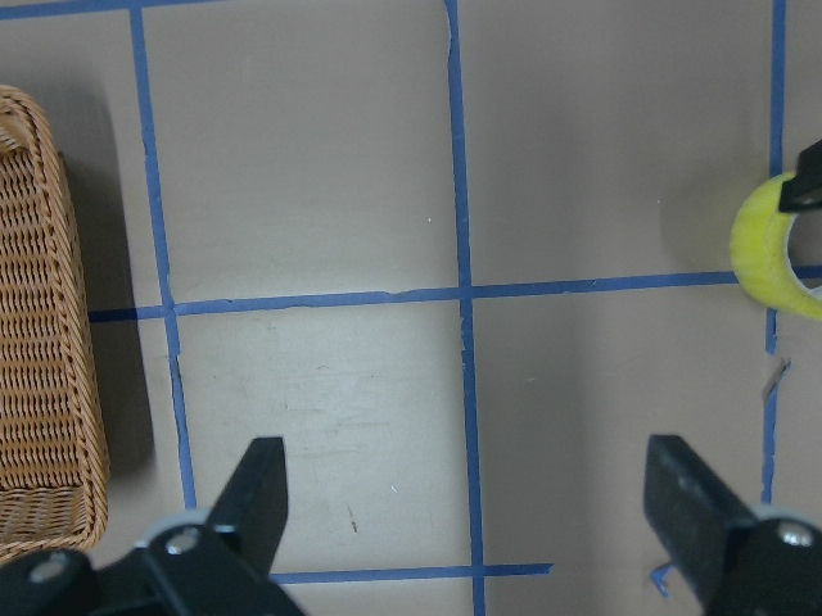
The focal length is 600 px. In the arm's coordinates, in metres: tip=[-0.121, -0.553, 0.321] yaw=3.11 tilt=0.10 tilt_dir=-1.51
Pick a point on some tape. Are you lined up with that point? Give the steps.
Tape: pixel (760, 231)
Going straight down, the gripper lands at: (449, 310)
Gap right in the picture ≈ 0.220 m
Gap up in the picture ≈ 0.058 m
Picture right, in the arm's axes = (cos(yaw), sin(yaw)) = (cos(3.11), sin(3.11)) = (-1.000, 0.032)
Picture up, in the arm's axes = (-sin(yaw), cos(yaw)) = (-0.032, -1.000)
Move = gap right × picture right + gap up × picture up = 0.220 × (-1.000, 0.032) + 0.058 × (-0.032, -1.000) = (-0.222, -0.051) m
Goal = tip + move = (-0.121, -0.553) + (-0.222, -0.051) = (-0.343, -0.604) m
Distance to move = √((-0.222)² + (-0.051)²) = 0.228 m
Lined up (within 0.02 m)? 0.228 ≥ 0.02, so no
